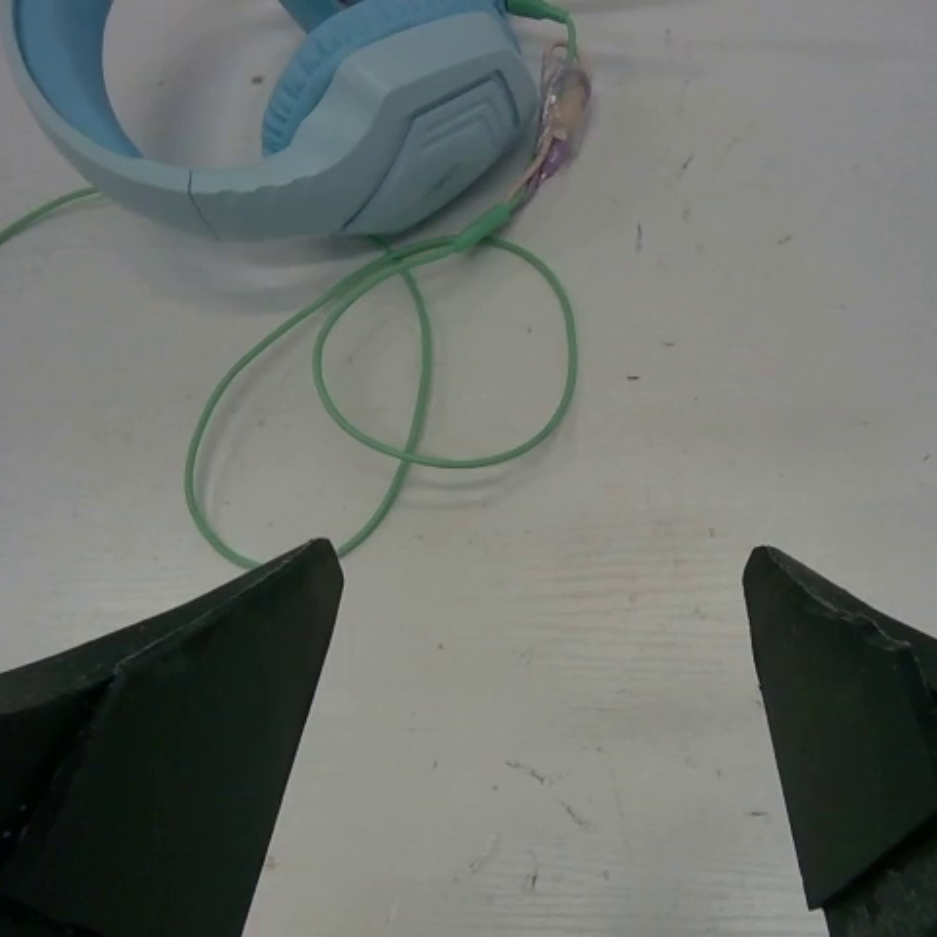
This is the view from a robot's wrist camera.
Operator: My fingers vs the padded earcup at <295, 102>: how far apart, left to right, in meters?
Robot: left 0.100 m
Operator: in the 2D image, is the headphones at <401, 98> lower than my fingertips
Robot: no
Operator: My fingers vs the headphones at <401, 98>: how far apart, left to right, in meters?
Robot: left 0.059 m
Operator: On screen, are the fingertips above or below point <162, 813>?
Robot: above
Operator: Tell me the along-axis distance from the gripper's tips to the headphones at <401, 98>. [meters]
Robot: 0.209 m
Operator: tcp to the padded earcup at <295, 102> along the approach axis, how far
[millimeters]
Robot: 211 mm
